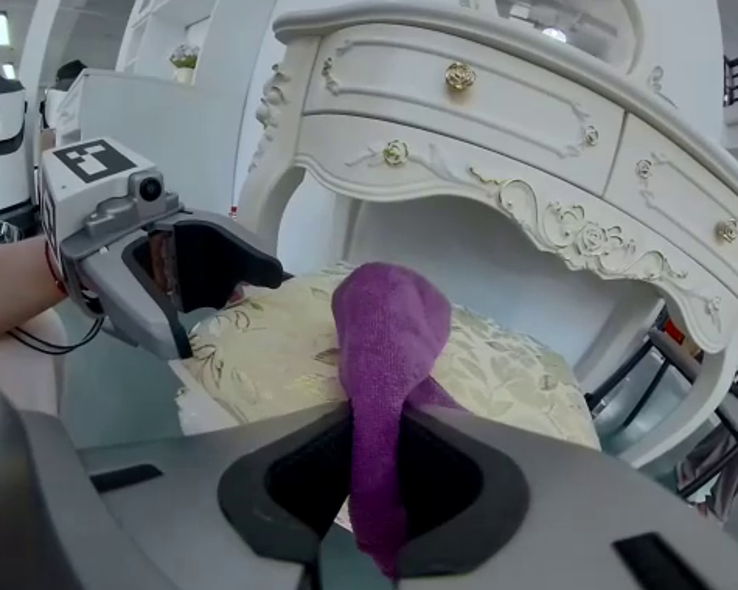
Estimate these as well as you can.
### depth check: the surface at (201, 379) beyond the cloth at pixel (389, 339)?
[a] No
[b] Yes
b

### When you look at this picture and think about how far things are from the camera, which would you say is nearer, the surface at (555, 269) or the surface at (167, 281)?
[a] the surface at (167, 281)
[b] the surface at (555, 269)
a

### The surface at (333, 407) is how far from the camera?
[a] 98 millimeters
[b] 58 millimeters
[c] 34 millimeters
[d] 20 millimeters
a

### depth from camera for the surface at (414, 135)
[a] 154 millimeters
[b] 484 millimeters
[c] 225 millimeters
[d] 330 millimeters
c

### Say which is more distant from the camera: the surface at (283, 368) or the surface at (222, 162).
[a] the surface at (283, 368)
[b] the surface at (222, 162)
b

